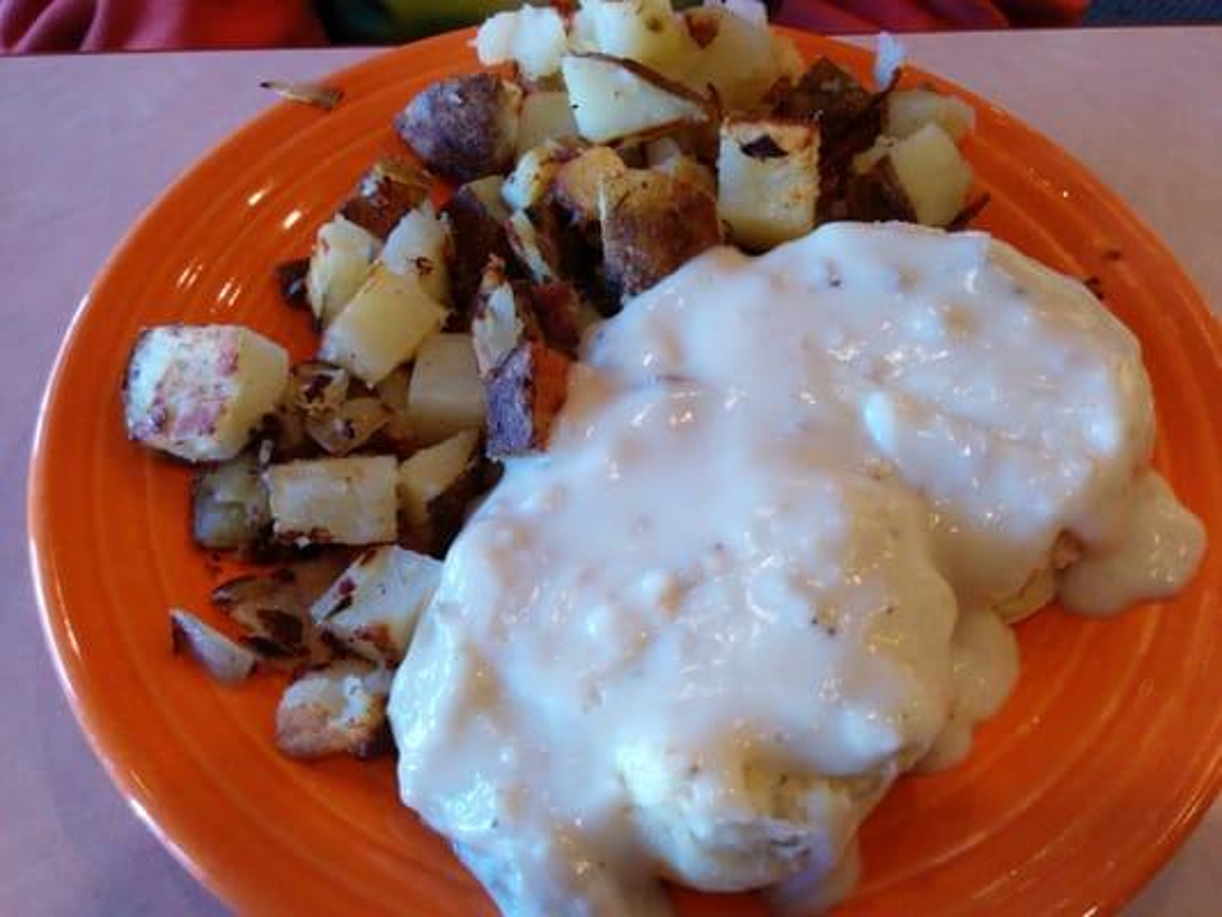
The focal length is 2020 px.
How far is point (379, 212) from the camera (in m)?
0.470
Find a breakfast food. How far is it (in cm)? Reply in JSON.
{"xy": [776, 567], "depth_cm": 38.8}
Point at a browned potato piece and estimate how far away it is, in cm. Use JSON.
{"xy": [627, 99], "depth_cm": 46.6}
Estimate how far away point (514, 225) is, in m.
0.455
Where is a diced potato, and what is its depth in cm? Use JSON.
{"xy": [200, 388], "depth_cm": 43.1}
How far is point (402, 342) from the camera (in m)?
0.446
